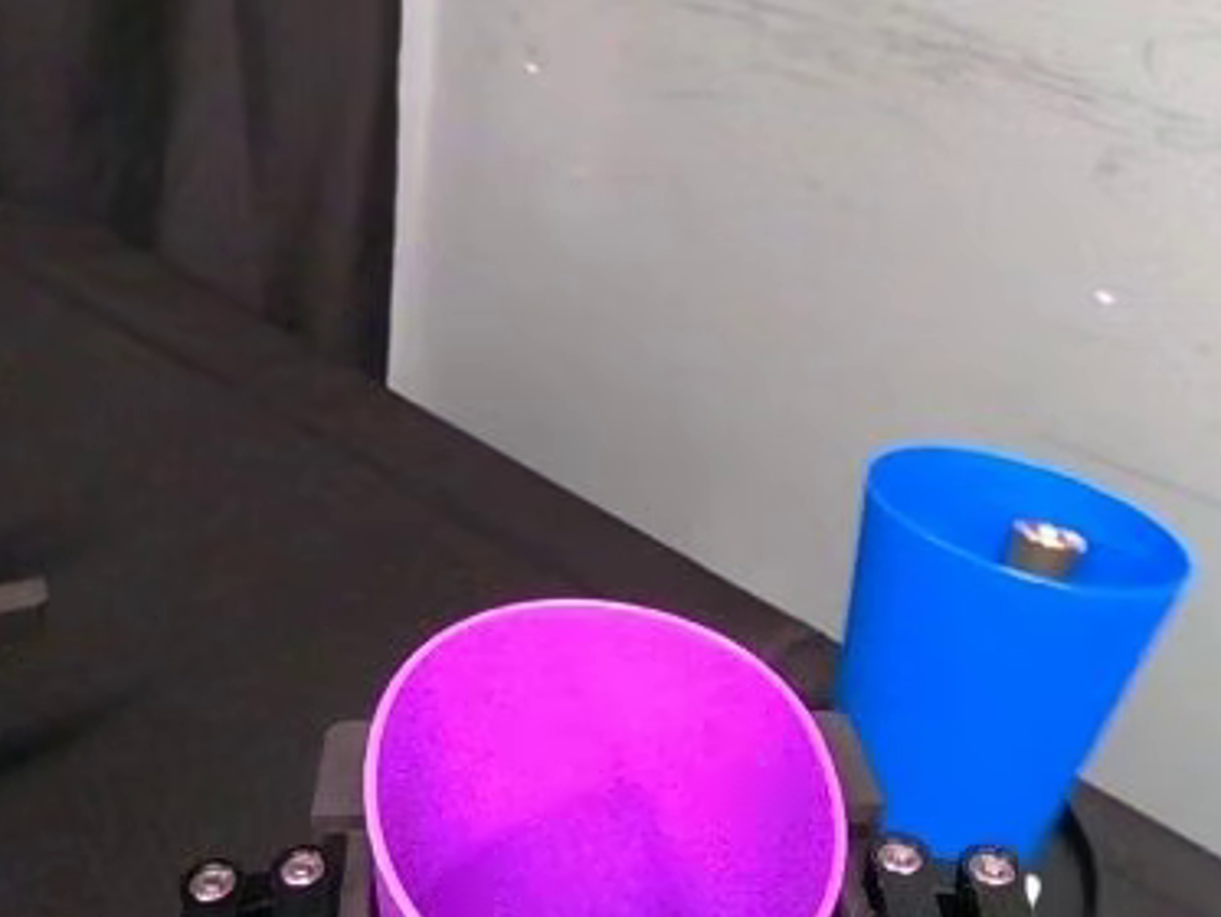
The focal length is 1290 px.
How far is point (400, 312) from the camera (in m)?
1.069
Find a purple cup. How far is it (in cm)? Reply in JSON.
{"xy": [600, 797], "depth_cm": 17.3}
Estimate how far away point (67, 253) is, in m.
0.757
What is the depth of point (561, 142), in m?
0.891
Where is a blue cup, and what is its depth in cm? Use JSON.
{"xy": [986, 673], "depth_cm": 23.8}
